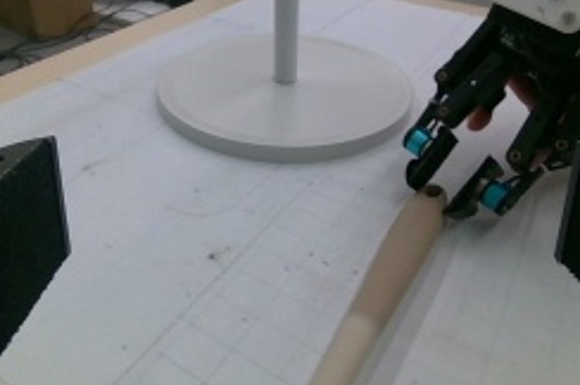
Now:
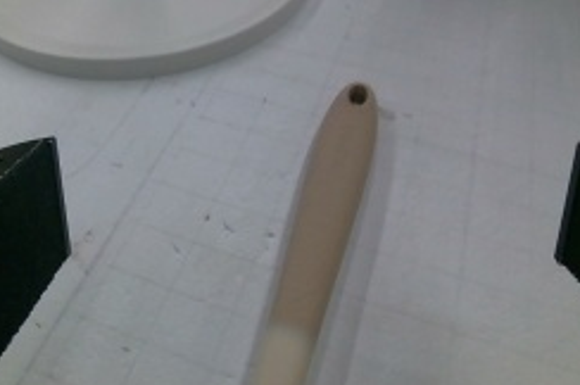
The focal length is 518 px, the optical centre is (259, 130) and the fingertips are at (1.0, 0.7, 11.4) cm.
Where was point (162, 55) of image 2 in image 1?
[292, 147]
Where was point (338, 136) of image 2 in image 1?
[414, 213]
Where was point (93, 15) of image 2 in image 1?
[246, 116]
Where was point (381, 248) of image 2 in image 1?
[438, 295]
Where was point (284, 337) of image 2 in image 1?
[358, 322]
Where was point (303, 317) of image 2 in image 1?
[373, 312]
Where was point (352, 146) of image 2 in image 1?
[423, 221]
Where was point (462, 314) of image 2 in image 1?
[496, 350]
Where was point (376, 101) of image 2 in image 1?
[447, 198]
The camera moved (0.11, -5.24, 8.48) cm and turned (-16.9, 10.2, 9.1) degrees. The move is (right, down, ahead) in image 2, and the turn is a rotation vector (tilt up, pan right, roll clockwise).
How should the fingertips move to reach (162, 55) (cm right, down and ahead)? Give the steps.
Same point in image 1: (292, 147)
Lens distortion: small
With the camera's turn undone = (292, 147) rotated by (16.9, -10.2, -9.1) degrees = (188, -7)
Parallax in y = -7 − 55 = -62 px
Pixels from centre = -7 − 130 = -137 px
Depth = (focal length × move down − pixels from centre × move ahead) ÷ parallax = (518 × (-5.24) − (-137) × 8.48) ÷ (-62) = (-2714.32 − (-1161.76)) ÷ (-62) = -1552.56 ÷ (-62) = 25.0 cm
Right of the camera = (x − centre x) × depth ÷ focal length = (162 − 259) × 25.0 ÷ 518 = -4.7 cm
Down from the camera = (y − centre y) × depth ÷ focal length = (55 − 130) × 25.0 ÷ 518 = -3.6 cm
From the fingertips = (right, down, depth) − fingertips = (-4.7, -3.6, 25.0) − (1.0, 0.7, 11.4) = (-5.7, -4.3, 13.6) cm
Between the fingers? no
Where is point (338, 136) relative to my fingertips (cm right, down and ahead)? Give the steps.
Same point in image 1: (414, 213)
Lens distortion: small
With the camera's turn undone = (414, 213) rotated by (16.9, -10.2, -9.1) degrees = (316, 42)
Parallax in y = 42 − 136 = -94 px
Pixels from centre = 42 − 130 = -88 px
Depth = (focal length × move down − pixels from centre × move ahead) ÷ parallax = (518 × (-5.24) − (-88) × 8.48) ÷ (-94) = (-2714.32 − (-746.24)) ÷ (-94) = -1968.08 ÷ (-94) = 20.9 cm
Right of the camera = (x − centre x) × depth ÷ focal length = (338 − 259) × 20.9 ÷ 518 = 3.2 cm
Down from the camera = (y − centre y) × depth ÷ focal length = (136 − 130) × 20.9 ÷ 518 = 0.2 cm
From the fingertips = (right, down, depth) − fingertips = (3.2, 0.2, 20.9) − (1.0, 0.7, 11.4) = (2.2, -0.5, 9.5) cm
Between the fingers? no
